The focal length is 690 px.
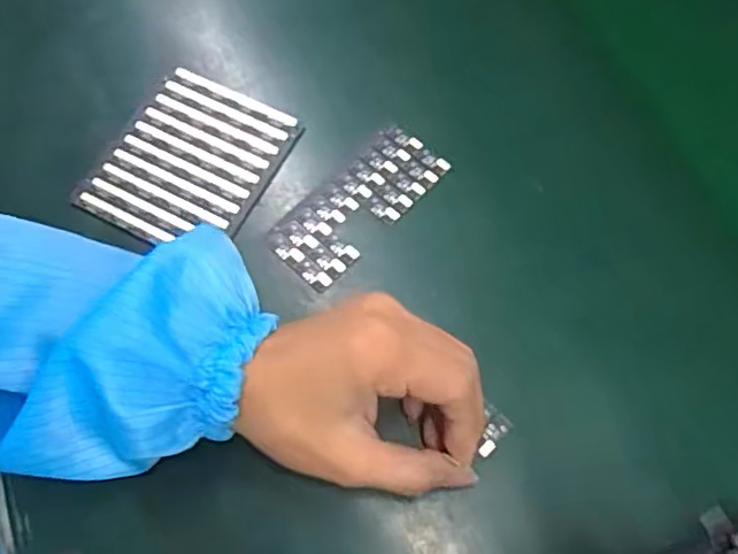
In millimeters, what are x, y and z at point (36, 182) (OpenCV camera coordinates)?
(-183, -52, 377)

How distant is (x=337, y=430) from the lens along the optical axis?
274 millimetres

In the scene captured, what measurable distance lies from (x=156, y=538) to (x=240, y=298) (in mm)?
118

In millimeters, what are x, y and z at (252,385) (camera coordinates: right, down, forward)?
(-48, 44, 281)

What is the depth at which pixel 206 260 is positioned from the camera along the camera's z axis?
296 millimetres

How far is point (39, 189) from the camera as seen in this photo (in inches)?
14.76

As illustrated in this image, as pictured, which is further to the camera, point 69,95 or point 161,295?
point 69,95

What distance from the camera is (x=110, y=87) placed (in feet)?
1.311

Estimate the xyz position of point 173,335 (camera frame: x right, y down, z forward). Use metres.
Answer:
(-0.079, 0.023, 0.276)

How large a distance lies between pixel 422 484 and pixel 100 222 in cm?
21.8

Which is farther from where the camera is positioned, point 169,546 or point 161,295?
point 169,546

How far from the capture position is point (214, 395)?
10.89 inches

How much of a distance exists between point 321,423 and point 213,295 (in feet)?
0.235

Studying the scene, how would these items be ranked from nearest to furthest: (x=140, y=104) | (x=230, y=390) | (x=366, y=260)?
(x=230, y=390) < (x=366, y=260) < (x=140, y=104)

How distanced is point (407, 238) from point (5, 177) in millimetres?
225

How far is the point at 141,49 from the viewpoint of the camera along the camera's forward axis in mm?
417

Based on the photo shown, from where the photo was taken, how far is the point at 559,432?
0.336m

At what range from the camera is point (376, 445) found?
0.914 feet

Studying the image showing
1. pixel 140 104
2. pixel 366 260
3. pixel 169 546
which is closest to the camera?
pixel 169 546

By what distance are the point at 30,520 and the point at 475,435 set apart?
0.669ft

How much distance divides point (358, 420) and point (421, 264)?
0.104 meters

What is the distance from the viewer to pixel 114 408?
266mm

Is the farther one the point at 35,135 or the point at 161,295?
the point at 35,135
